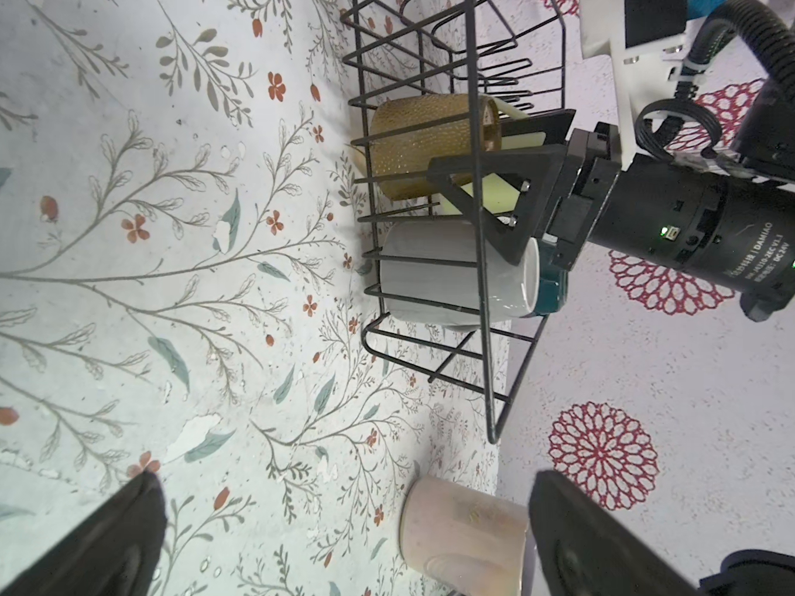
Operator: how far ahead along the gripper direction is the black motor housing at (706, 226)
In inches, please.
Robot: Approximately 5.5 inches.
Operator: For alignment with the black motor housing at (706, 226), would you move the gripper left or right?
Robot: The answer is right.
